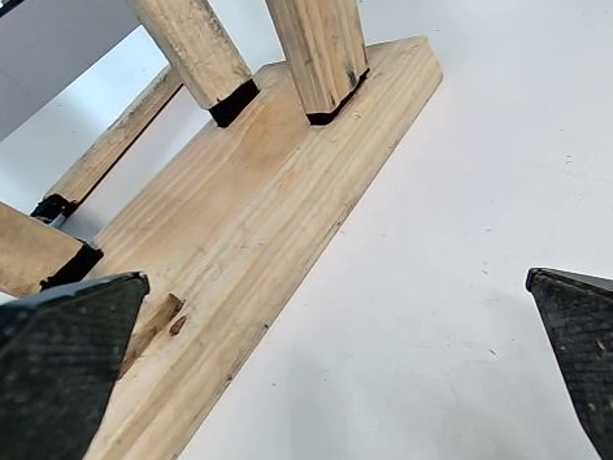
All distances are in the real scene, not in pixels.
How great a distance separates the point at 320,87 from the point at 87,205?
0.264 meters

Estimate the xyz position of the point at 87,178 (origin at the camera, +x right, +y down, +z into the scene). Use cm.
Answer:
(-19.8, -4.5, 38.1)

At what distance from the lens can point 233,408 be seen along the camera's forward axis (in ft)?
0.456

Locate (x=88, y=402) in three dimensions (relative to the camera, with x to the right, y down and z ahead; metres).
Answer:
(-0.041, 0.033, 0.075)

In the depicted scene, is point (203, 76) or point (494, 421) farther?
point (203, 76)

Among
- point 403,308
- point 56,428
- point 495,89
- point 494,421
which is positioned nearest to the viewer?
point 56,428

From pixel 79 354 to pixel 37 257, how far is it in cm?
19.7

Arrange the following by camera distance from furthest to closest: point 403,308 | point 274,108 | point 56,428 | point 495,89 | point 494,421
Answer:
point 274,108 > point 495,89 > point 403,308 > point 494,421 > point 56,428

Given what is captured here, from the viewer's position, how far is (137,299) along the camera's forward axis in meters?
0.095

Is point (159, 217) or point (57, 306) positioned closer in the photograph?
point (57, 306)

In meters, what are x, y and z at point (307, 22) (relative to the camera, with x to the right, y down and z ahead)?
(0.001, -0.088, 0.180)

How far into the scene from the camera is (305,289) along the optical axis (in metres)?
0.160

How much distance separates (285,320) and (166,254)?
0.081 meters

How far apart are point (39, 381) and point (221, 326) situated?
3.53 inches

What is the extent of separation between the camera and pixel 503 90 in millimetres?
180

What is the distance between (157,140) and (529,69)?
307 mm

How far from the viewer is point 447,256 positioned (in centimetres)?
13.6

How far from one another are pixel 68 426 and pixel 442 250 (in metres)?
0.118

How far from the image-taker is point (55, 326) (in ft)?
0.221

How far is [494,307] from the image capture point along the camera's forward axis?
11.5 centimetres

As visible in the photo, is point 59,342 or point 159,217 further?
point 159,217

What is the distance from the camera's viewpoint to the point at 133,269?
0.692 feet

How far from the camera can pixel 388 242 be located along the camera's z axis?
0.154 metres
